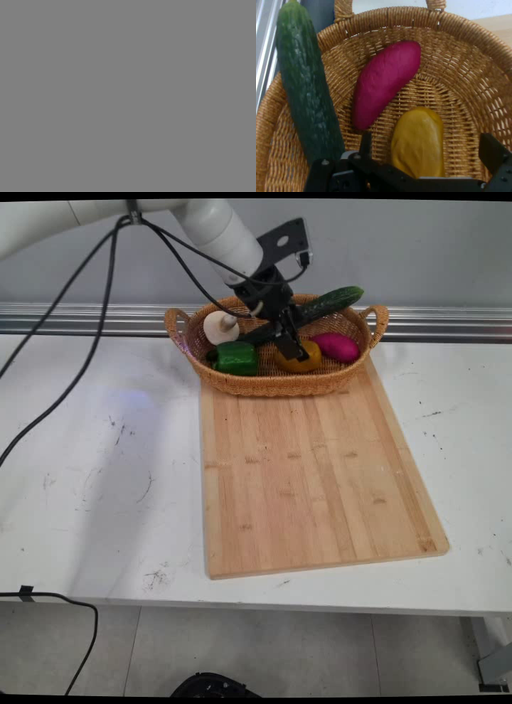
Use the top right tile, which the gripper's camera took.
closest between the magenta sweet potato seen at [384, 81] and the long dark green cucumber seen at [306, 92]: the long dark green cucumber
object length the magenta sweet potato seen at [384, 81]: 104 millimetres
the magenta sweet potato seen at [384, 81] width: 45 millimetres
